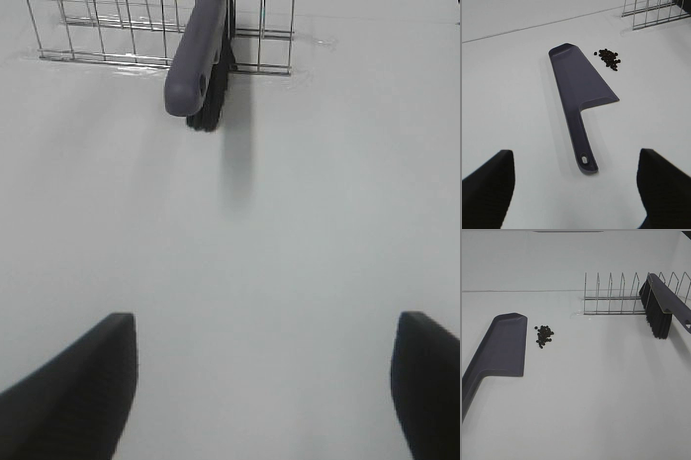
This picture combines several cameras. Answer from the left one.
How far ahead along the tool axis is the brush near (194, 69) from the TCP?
~27.6 cm
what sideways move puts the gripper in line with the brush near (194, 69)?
left 4.6 cm
